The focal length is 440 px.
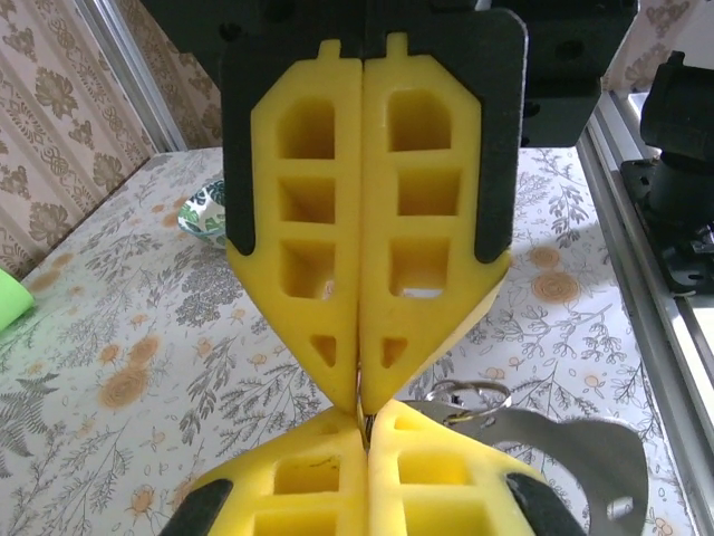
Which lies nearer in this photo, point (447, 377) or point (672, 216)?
point (447, 377)

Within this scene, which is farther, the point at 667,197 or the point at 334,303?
the point at 667,197

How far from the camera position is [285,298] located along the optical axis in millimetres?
78

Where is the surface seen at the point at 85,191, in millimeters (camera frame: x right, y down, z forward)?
(-440, -123, 687)

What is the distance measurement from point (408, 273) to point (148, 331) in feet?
1.43

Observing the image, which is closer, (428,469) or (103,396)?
(428,469)

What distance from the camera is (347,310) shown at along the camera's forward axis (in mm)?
76

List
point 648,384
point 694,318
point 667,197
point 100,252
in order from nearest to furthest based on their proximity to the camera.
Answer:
point 648,384 → point 694,318 → point 667,197 → point 100,252

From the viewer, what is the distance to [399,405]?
8.8cm

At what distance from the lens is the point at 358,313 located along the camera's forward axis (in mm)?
77

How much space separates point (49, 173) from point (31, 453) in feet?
1.44

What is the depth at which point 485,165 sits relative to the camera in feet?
0.23

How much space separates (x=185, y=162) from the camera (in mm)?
753

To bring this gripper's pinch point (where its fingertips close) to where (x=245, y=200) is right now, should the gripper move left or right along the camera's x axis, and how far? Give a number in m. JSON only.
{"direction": "left", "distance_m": 0.023}

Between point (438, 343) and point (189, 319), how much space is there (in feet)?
1.39

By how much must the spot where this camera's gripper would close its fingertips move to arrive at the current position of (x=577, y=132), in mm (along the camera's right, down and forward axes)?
(57, -71, 23)

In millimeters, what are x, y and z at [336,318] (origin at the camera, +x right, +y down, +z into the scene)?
(-4, 9, 77)

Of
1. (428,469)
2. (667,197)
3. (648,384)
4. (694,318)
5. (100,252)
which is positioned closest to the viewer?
(428,469)

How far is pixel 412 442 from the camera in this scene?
0.240 feet

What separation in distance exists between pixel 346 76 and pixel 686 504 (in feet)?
1.01

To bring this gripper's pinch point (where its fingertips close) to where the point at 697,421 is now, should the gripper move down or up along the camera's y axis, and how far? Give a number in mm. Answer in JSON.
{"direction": "down", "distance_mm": 65}

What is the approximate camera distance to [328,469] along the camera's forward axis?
7.2cm

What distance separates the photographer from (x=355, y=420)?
82 millimetres

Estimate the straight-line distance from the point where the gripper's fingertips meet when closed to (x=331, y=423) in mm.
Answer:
15

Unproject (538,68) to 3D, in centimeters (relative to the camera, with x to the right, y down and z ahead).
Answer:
(4.3, -4.8, 10.3)

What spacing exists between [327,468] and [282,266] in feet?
0.12

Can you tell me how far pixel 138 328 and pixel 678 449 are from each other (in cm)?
47.4
